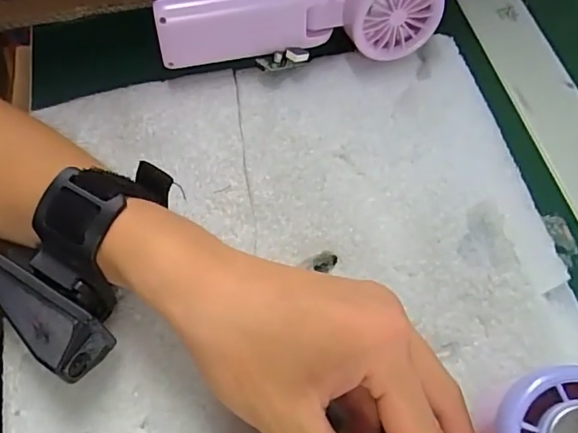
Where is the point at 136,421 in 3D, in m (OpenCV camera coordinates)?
(-0.070, 0.094, 0.231)

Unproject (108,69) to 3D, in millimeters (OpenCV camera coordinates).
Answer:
(-139, -113, 381)

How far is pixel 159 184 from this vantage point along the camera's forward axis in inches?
9.54

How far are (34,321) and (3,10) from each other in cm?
25.8

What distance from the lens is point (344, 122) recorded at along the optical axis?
309 millimetres

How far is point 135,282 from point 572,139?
0.268 meters

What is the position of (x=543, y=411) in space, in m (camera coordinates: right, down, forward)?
(0.088, 0.068, 0.193)

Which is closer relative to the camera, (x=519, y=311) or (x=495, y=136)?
(x=519, y=311)

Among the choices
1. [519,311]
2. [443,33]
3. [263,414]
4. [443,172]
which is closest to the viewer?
[263,414]

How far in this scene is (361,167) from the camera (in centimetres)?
29.5

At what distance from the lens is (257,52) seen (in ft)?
1.037

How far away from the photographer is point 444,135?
0.306 m

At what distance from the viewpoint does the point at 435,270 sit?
27.2 centimetres

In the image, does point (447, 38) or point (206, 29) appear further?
point (447, 38)

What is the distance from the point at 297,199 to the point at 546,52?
20.0 cm

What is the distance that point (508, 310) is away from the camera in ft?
0.860

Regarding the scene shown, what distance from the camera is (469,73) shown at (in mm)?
329

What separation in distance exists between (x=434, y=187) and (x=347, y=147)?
0.052 meters

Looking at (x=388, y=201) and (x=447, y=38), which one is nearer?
(x=388, y=201)

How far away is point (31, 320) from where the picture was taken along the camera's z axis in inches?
8.42

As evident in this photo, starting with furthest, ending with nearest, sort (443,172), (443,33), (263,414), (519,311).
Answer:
(443,33) → (443,172) → (519,311) → (263,414)

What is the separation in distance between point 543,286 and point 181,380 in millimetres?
183

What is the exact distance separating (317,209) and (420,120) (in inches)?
3.35
